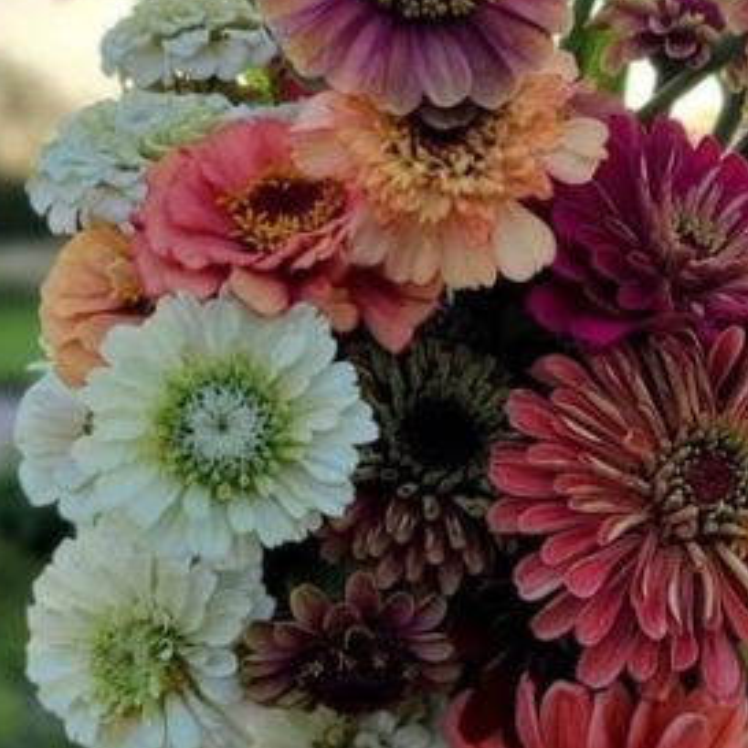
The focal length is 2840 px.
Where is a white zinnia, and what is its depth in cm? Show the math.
Position in the image: (220, 428)
Edge pixels: (75, 445), (368, 412)
Size in pixels = √((368 − 75)² + (445 − 412)²) = 295 px
Actual size ≈ 6.9 cm
Distance from the camera = focal length × actual size / size in pixels = 2840 × 6.9 / 295 = 66.4 cm
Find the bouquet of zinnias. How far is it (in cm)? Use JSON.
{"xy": [500, 374], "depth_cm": 68.7}
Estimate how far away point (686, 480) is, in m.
0.663
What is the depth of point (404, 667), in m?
0.686
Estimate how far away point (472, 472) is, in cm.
67.5
